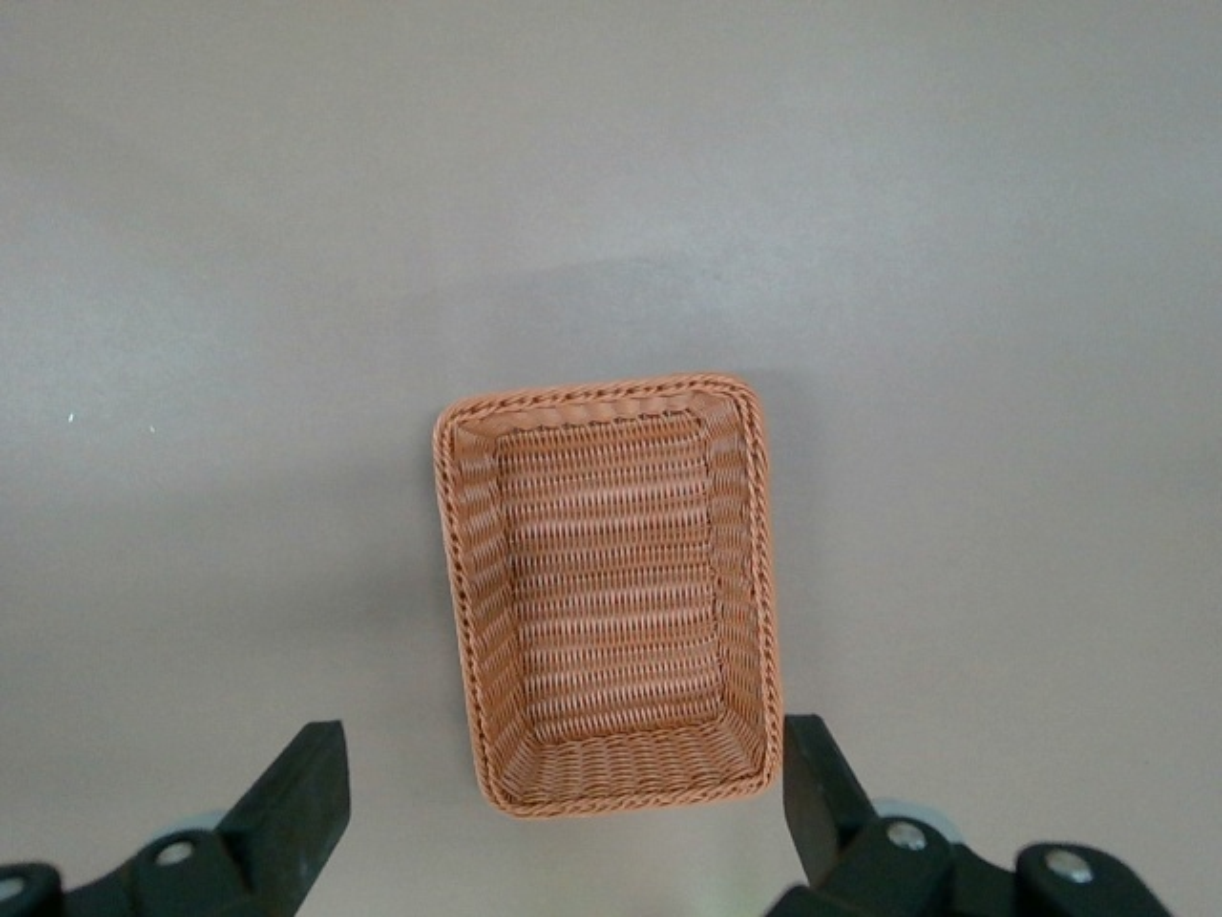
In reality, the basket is 23.9 centimetres wide.
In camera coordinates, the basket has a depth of 59.9 centimetres.
